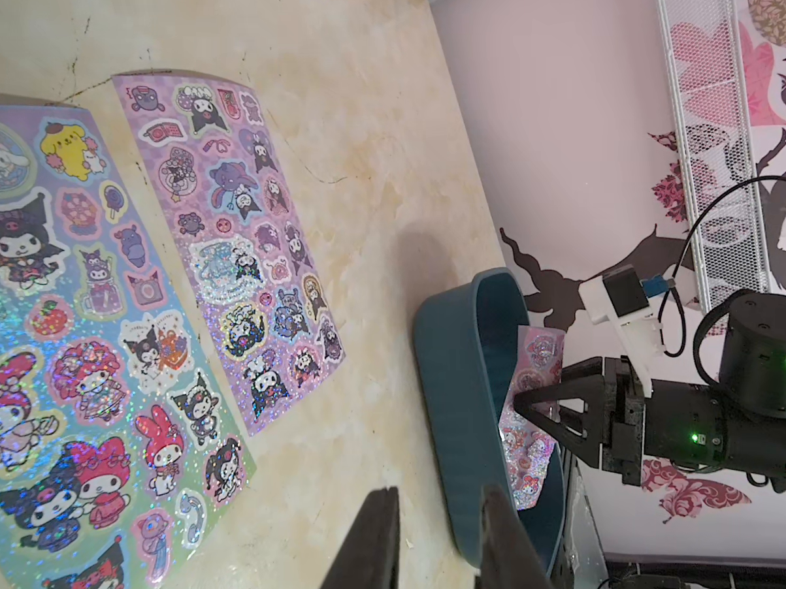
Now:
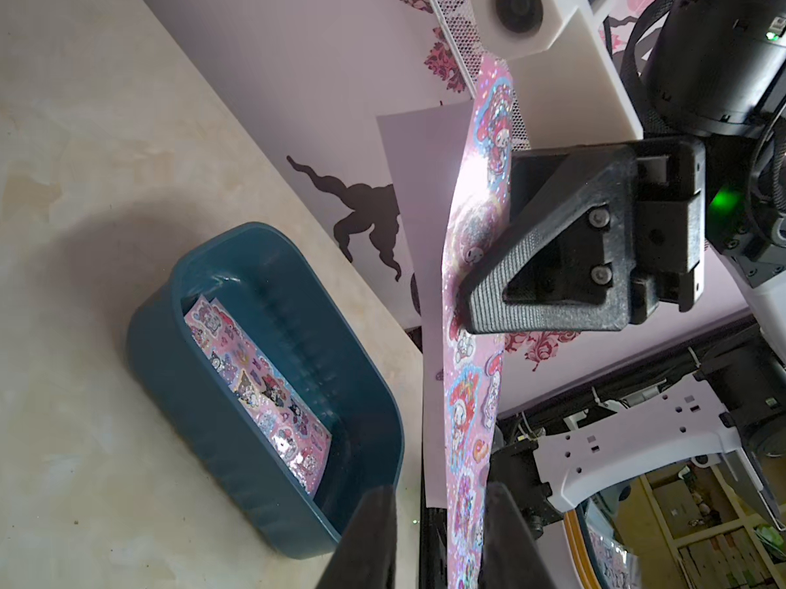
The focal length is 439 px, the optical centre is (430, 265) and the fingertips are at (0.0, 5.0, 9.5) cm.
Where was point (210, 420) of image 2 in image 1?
[458, 402]
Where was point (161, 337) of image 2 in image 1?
[449, 323]
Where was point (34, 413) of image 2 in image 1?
[370, 342]
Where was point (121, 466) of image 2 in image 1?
[396, 407]
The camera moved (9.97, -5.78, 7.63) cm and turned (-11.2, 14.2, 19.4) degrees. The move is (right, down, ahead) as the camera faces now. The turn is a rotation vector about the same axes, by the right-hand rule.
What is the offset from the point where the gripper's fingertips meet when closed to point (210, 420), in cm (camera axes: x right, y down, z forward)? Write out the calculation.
Match in image 1: (458, 402)
Lens distortion: small
Corrected for the turn = (458, 402) rotated by (11.2, -14.2, -19.4) degrees = (380, 315)
Shift in x = 380 - 210 = 170 px
Pixels from centre = 380 - 430 = -50 px
Depth = (focal length · move right - pixels from centre · move ahead) / shift = (439 · 9.97 - (-50) · 7.63) / 170 = (4376.83 - (-381.5)) / 170 = 4758.33 / 170 = 28.0 cm
Right of the camera ≈ -14.1 cm
Down from the camera ≈ 9.3 cm
Offset = (right, down, depth) - fingertips = (-14.1, 9.3, 28.0) - (0.0, 5.0, 9.5) = (-14.1, 4.3, 18.5) cm
Between the fingers? no
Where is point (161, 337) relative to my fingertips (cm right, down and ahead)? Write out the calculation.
Match in image 1: (449, 323)
Lens distortion: small
Corrected for the turn = (449, 323) rotated by (11.2, -14.2, -19.4) degrees = (345, 247)
Shift in x = 345 - 161 = 184 px
Pixels from centre = 345 - 430 = -85 px
Depth = (focal length · move right - pixels from centre · move ahead) / shift = (439 · 9.97 - (-85) · 7.63) / 184 = (4376.83 - (-648.55)) / 184 = 5025.38 / 184 = 27.3 cm
Right of the camera ≈ -16.8 cm
Down from the camera ≈ 4.2 cm
Offset = (right, down, depth) - fingertips = (-16.8, 4.2, 27.3) - (0.0, 5.0, 9.5) = (-16.8, -0.8, 17.8) cm
Between the fingers? no
